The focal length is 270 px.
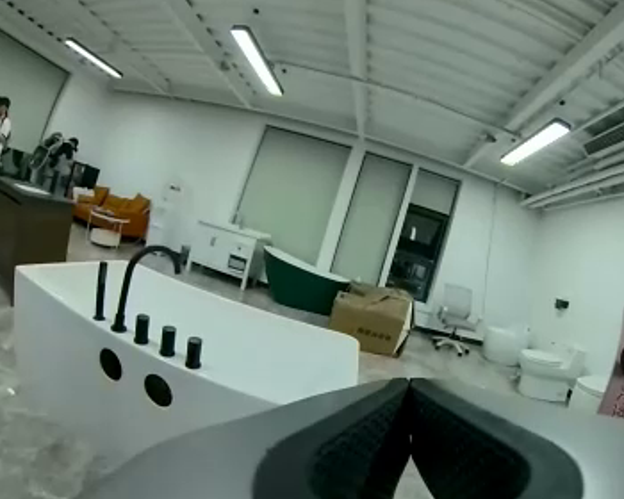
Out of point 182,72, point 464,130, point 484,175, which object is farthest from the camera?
point 182,72

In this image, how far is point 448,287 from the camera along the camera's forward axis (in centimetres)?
336.8

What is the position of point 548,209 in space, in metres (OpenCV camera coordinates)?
(3.805, -0.712, 3.254)

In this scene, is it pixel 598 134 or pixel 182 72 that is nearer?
pixel 598 134

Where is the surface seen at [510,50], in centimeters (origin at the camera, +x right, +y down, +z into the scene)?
(138.7, -159.5, 139.9)

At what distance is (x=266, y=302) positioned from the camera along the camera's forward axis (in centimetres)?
362.3

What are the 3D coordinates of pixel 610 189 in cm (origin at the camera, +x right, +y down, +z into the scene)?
(354.3, -79.9, 191.4)

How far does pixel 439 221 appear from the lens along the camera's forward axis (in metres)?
3.910

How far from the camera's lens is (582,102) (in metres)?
1.375

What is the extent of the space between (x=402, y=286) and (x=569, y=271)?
2.556 metres

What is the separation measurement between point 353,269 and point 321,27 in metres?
3.196

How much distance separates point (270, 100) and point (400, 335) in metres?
3.913

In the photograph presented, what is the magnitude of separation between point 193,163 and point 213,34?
221.5 cm

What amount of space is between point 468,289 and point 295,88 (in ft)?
12.323

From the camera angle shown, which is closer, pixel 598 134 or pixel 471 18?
pixel 471 18

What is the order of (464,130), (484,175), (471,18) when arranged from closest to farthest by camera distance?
(471,18)
(464,130)
(484,175)

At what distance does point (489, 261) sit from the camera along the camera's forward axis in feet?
11.778

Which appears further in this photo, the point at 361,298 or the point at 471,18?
the point at 361,298

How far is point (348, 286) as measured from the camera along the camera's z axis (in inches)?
138.29

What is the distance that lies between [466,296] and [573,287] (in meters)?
1.537

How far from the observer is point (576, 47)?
0.978 m

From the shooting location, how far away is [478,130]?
2706mm

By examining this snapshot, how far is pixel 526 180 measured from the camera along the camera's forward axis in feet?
10.540
